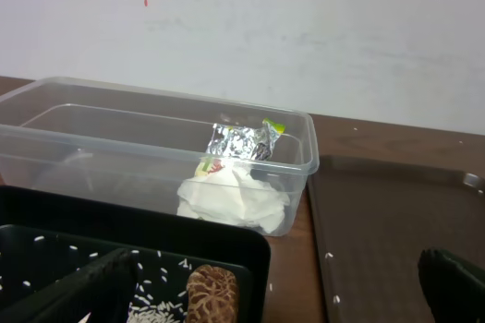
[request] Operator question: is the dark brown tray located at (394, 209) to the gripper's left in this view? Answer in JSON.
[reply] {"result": false}
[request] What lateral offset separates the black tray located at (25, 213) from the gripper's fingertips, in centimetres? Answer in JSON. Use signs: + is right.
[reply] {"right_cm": -23.7}
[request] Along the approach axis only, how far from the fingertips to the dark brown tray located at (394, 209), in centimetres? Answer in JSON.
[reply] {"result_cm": 25.2}
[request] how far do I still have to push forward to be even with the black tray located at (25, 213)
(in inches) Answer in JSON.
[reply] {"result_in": 6.1}
